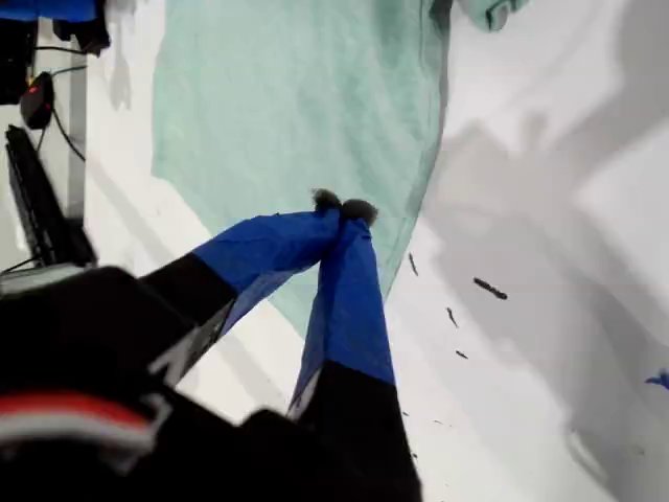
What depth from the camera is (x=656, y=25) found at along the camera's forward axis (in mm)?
144

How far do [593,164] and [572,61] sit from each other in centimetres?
3.3

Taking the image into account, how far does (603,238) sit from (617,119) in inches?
1.43

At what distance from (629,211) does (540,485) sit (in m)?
0.108

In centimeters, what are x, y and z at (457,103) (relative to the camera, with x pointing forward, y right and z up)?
(18.8, 4.6, 5.4)

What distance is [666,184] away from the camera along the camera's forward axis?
0.149 metres

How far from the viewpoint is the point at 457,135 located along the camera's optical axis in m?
0.191

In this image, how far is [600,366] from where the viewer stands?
172 millimetres

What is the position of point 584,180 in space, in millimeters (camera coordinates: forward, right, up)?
(163, 80, 23)

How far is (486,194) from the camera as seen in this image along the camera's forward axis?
186mm

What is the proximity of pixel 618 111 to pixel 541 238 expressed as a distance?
0.045 metres

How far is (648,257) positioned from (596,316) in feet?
0.082

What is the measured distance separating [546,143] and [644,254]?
0.149ft

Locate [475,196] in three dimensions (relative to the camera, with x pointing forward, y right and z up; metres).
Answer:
(0.190, 0.053, 0.021)

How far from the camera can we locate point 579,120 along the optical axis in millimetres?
161

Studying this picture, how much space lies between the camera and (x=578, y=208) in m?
0.166

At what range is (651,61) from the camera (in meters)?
0.146

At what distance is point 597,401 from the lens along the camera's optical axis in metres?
0.175
